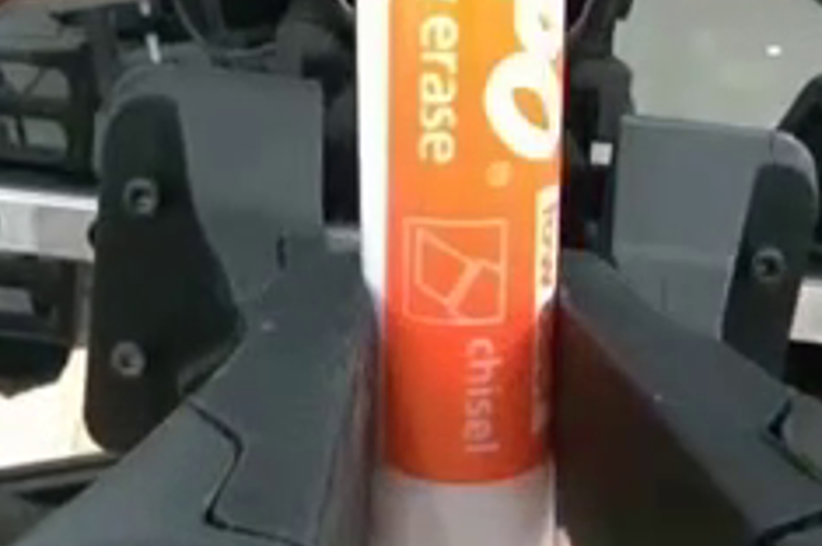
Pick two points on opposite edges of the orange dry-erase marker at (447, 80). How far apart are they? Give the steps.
Real size ≈ 1.7 cm
Opposite edges: (358, 80), (564, 80)
Size in the image = 564 − 358 = 206 px
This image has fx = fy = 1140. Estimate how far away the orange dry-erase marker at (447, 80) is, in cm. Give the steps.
Distance = focal length × real size / size in the image = 1140 × 1.7 / 206 = 9.4 cm
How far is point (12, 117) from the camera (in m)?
0.173
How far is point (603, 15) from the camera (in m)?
0.186
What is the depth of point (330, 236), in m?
0.149
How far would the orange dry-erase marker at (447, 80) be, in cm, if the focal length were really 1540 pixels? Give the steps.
Distance = focal length × real size / size in the image = 1540 × 1.7 / 206 = 12.7 cm
